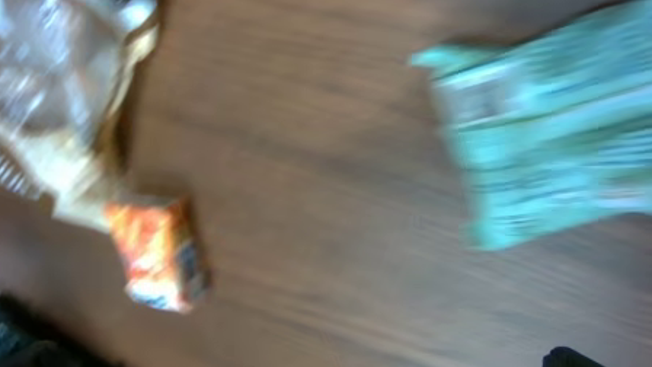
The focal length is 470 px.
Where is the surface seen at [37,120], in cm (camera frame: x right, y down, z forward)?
(-17.2, -3.8, 27.6)

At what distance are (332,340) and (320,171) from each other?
110mm

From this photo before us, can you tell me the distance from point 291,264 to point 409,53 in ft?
0.454

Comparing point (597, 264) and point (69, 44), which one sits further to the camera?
point (69, 44)

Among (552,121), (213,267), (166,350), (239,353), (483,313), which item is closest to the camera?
(552,121)

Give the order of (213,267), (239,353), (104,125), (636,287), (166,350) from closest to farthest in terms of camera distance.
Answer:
(636,287) < (104,125) < (213,267) < (239,353) < (166,350)

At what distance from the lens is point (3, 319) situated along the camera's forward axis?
0.507 m

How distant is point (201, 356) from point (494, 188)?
28.5 cm

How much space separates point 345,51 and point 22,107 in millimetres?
204

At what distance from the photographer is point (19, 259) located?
1.545 feet

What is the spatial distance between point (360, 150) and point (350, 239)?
1.97 inches

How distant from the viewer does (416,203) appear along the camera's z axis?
0.698 ft

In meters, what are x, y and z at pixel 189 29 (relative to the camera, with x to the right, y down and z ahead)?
(-0.068, -0.077, 0.237)

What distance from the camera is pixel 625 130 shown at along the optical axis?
0.452ft

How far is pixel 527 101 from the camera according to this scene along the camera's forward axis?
0.483 ft

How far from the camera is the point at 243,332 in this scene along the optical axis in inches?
12.66

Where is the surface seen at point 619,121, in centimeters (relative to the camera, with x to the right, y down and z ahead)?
(8.4, -1.8, 13.7)

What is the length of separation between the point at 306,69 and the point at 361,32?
32 millimetres

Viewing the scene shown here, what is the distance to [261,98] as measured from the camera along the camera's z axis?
0.232m

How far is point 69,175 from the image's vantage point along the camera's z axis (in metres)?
0.277

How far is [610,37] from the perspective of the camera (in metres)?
0.130

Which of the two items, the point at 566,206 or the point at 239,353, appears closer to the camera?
the point at 566,206
